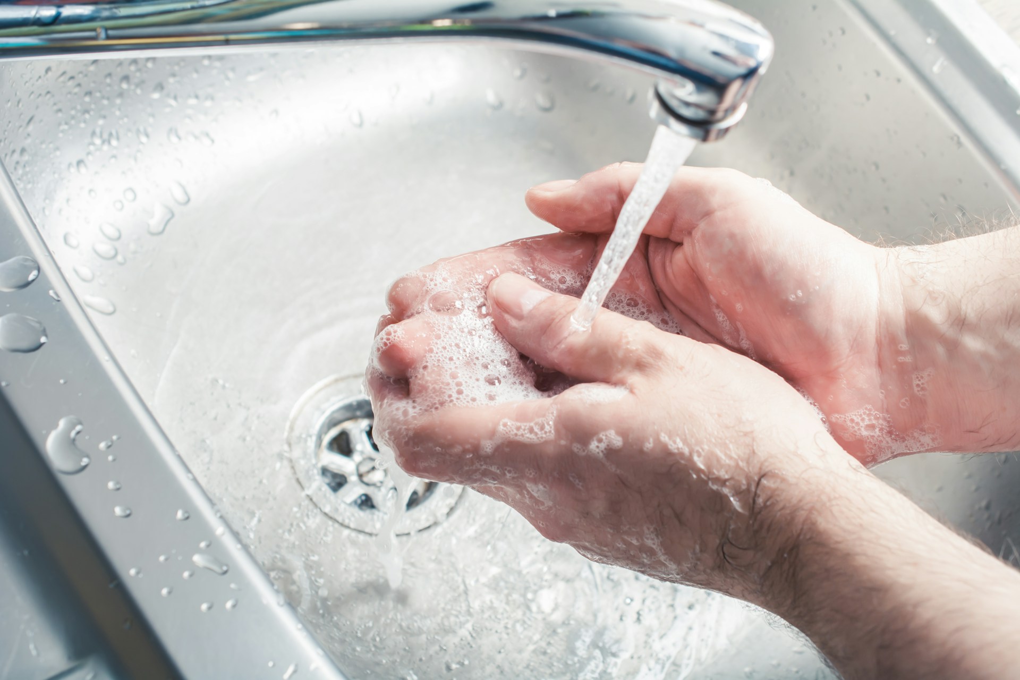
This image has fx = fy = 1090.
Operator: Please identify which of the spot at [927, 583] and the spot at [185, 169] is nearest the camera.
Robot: spot at [927, 583]
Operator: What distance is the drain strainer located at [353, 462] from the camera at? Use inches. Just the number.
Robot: 17.8
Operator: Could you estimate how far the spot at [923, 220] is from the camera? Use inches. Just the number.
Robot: 18.9
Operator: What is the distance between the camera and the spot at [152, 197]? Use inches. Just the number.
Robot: 18.8
